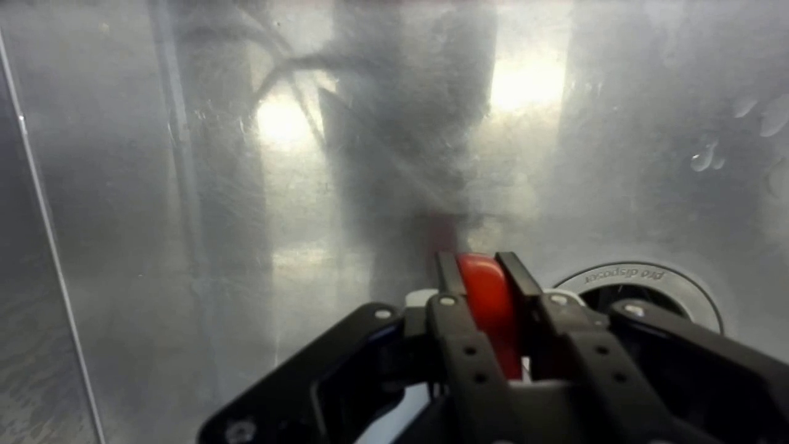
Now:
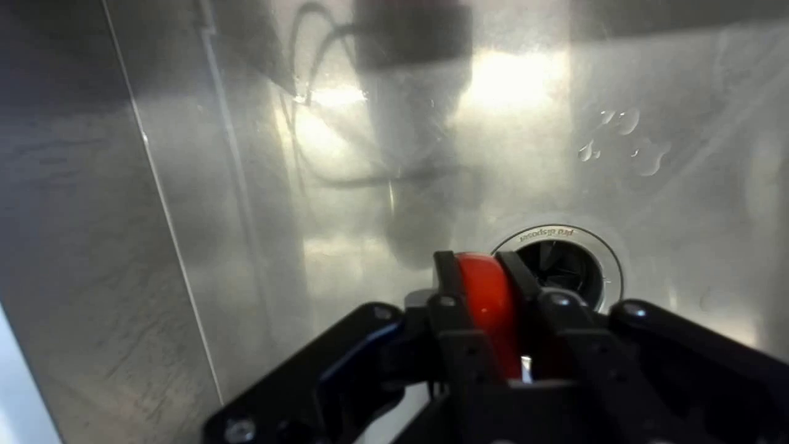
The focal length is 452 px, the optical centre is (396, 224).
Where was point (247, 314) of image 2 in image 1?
[163, 361]
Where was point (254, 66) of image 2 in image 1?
out of view
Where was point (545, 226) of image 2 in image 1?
[625, 263]
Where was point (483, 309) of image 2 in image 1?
moved
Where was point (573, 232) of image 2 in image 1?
[664, 275]
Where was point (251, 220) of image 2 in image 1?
[178, 218]
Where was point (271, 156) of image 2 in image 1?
[218, 119]
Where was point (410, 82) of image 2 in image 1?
[452, 20]
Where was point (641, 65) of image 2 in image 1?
out of view
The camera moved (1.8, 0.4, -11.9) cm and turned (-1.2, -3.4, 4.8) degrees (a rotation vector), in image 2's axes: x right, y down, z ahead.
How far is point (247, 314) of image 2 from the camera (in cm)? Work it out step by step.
In image 1: (163, 361)
Lens distortion: small
Without the rotation = (163, 361) rotated by (1.2, 3.4, -4.8) degrees = (209, 364)
Parallax in y = 364 - 314 = 50 px
Pixels from centre = 364 - 224 = 140 px
Depth = (focal length * move down - pixels from centre * move ahead) / parallax = (452 * 0.4 - 140 * (-11.9)) / 50 = (180.8 - (-1666)) / 50 = 1846.8 / 50 = 36.9 cm
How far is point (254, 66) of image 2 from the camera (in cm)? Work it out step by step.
In image 1: out of view, so can't triangulate
Depth ≈ 30.6 cm
